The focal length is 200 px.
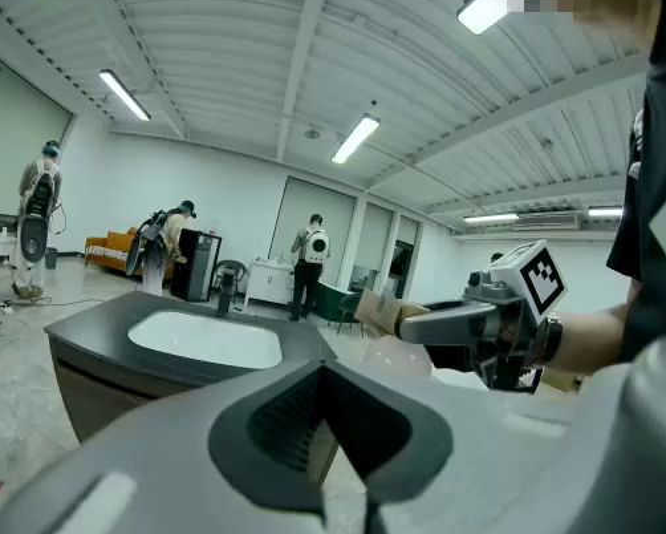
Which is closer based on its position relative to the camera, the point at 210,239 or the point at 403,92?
the point at 403,92

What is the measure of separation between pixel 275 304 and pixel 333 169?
2.77m

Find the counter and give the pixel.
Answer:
[93, 335]

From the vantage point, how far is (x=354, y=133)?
1984 millimetres

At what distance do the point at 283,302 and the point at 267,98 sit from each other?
301.4cm

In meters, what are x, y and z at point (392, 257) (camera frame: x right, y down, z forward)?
(1.342, -0.223, 4.473)

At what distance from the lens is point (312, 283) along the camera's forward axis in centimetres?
299.0

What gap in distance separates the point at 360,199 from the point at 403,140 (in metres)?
1.82

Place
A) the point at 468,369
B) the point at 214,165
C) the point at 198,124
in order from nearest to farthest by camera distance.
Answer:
the point at 468,369 < the point at 198,124 < the point at 214,165

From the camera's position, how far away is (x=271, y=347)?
59.9cm

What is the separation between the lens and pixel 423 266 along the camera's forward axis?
15.149 feet

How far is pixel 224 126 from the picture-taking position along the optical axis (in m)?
2.64

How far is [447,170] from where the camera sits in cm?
270.8

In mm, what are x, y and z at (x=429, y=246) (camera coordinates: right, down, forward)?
(2336, -490, 4631)

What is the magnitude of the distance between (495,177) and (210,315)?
3.74 m

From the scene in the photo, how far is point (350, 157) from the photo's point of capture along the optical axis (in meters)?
3.11

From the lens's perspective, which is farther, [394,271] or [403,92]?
[394,271]

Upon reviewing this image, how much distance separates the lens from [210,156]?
3.10 metres
